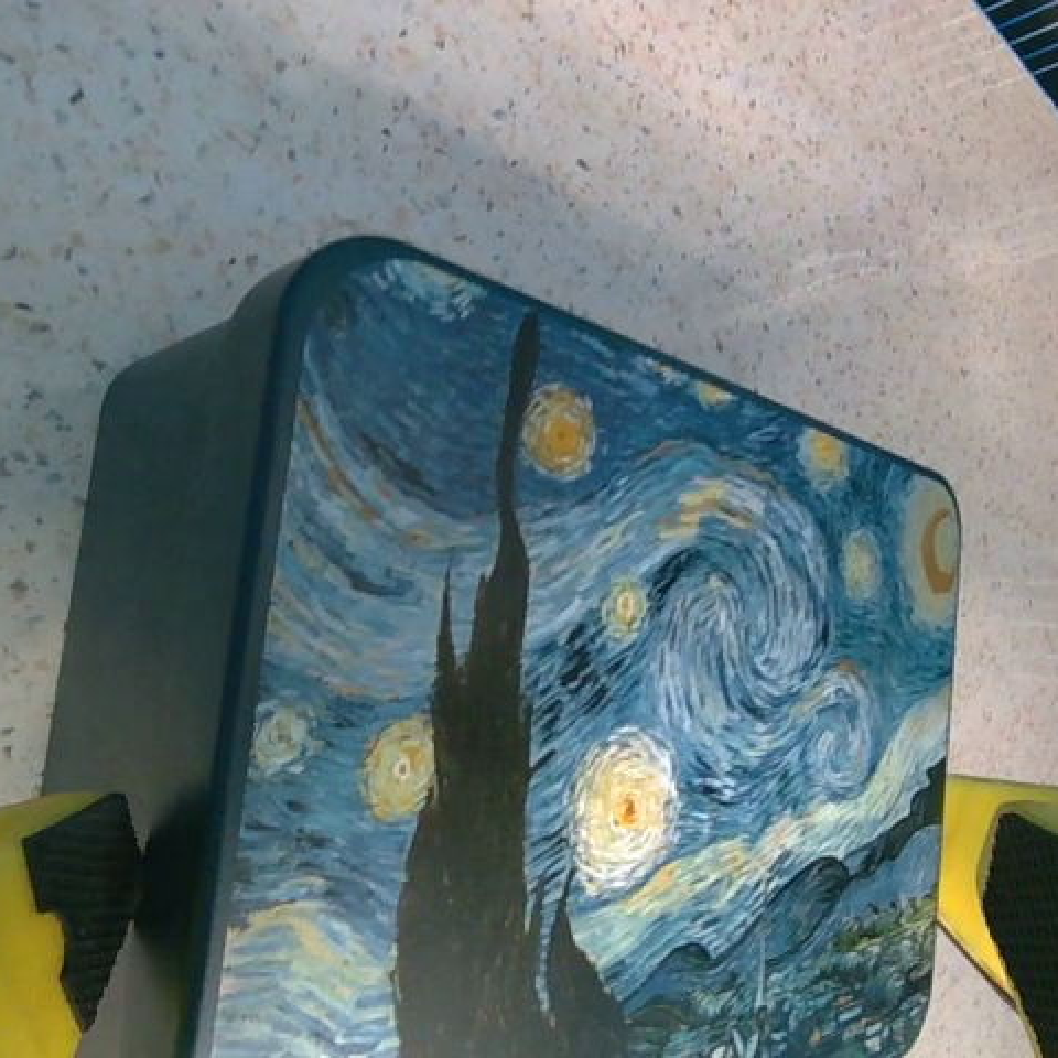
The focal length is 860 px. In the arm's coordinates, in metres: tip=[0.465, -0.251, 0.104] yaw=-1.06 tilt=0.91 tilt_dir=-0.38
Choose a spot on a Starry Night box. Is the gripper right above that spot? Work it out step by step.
Starry Night box: pixel (508, 666)
Spot straight below the gripper: (463, 814)
Error right in the picture ~ 0.008 m
Error up in the picture ~ 0.018 m
Picture right, in the arm's axes = (cos(yaw), sin(yaw)) = (cos(-1.06), sin(-1.06)) = (0.489, -0.872)
Picture up, in the arm's axes = (-sin(yaw), cos(yaw)) = (0.872, 0.489)
Move = error right * picture right + error up * picture up = 0.008 * (0.489, -0.872) + 0.018 * (0.872, 0.489) = (0.020, 0.002) m
Target = tip + move = (0.465, -0.251) + (0.020, 0.002) = (0.485, -0.249) m
Distance to move = sqrt(0.020**2 + 0.002**2) = 0.02010 m
Lined up (within 0.02 m)? 0.02010 >= 0.02, so no
